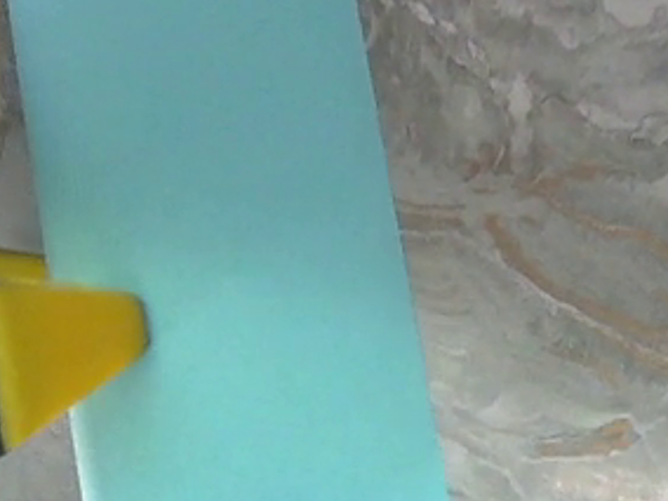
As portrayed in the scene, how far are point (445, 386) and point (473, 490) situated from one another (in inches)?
0.94

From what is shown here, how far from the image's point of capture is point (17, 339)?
0.196 metres

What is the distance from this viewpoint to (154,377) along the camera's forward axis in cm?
20.3

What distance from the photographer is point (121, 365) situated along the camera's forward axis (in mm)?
208

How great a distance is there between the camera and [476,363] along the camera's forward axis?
0.679 feet

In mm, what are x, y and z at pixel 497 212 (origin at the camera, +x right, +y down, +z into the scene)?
(35, -8, 196)

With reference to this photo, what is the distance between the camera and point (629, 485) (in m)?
0.185

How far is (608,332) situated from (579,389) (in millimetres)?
14

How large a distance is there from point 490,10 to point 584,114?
31mm

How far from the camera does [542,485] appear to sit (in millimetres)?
200

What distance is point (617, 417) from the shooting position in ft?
0.604

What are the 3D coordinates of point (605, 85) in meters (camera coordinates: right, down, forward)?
(0.052, -0.032, 0.172)

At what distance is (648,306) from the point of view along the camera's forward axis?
0.574 feet

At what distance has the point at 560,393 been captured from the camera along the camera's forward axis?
193 mm

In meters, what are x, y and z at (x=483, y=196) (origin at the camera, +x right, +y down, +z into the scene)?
(0.032, -0.012, 0.198)
